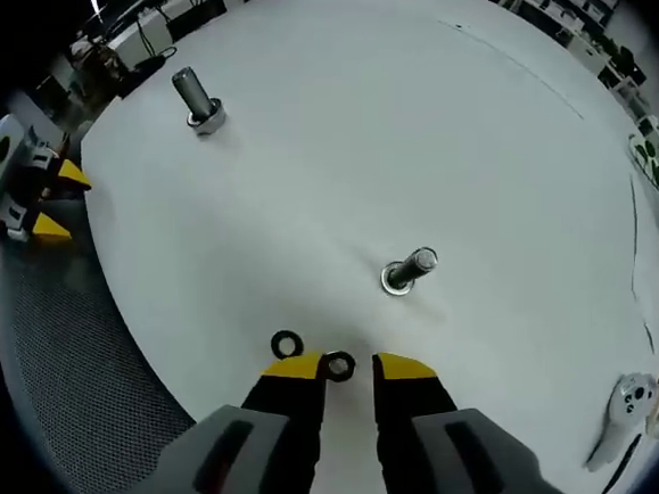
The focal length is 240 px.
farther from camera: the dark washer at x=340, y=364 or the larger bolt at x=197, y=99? the larger bolt
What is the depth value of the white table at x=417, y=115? approx. 170 mm
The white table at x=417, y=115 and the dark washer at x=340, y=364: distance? approx. 194 mm
